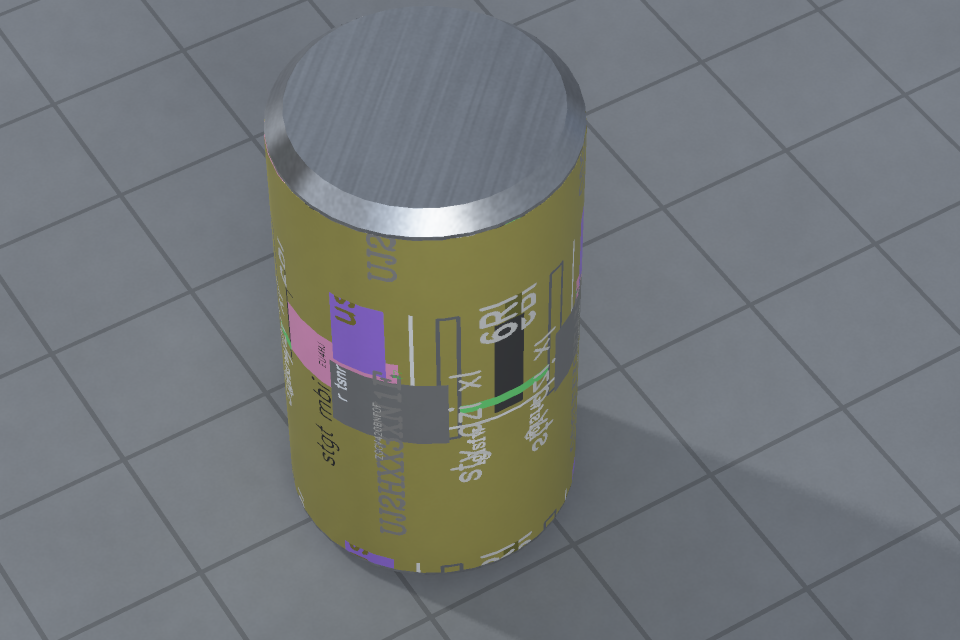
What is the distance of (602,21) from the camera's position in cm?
78.1

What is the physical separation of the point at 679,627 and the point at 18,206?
208 millimetres

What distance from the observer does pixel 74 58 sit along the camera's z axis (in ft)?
2.533

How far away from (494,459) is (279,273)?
0.207ft

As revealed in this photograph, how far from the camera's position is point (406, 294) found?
584mm

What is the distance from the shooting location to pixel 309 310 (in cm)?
60.4

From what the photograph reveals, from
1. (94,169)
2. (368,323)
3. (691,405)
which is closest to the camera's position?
(368,323)

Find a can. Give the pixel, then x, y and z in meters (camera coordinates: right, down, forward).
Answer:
(429, 283), at (-0.010, -0.007, 0.581)

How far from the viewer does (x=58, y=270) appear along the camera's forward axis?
723 millimetres

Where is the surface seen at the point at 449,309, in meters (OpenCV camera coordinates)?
(-0.006, -0.002, 0.588)

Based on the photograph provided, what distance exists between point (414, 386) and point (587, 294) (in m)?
0.120

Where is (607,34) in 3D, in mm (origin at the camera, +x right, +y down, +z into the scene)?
(34, -77, 778)

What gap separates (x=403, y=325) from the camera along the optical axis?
0.591 m

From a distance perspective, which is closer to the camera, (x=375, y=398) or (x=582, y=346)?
(x=375, y=398)

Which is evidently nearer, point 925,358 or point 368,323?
point 368,323

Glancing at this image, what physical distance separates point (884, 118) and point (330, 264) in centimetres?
22.2

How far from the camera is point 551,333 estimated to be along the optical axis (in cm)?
61.3

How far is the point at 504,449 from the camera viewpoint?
62.9 centimetres
